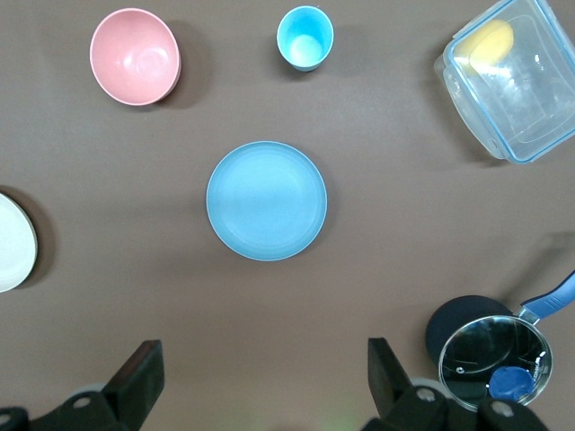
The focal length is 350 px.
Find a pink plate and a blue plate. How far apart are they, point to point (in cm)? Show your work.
Pink plate: at (135, 54), depth ≈ 54.5 cm
Blue plate: at (266, 197), depth ≈ 59.0 cm
Offset in the image plane ≈ 30.4 cm
Depth offset = 59.0 - 54.5 = 4.5 cm
Straight-line distance = sqrt(offset in the image plane^2 + depth offset^2) = sqrt(30.4^2 + 4.5^2) = 30.7 cm
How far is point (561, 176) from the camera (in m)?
0.555
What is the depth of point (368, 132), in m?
0.563
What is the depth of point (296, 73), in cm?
55.1
